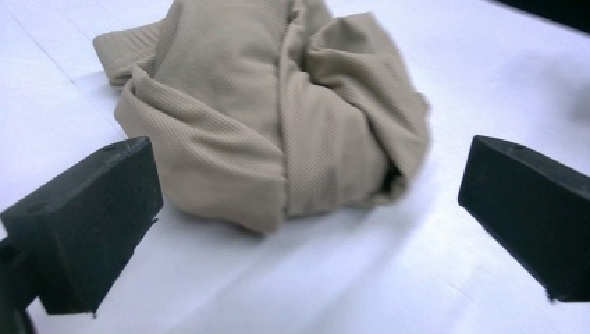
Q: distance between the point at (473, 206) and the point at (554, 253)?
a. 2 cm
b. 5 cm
a.
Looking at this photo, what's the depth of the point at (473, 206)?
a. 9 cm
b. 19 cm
a.
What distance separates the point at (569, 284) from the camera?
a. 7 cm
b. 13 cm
a.
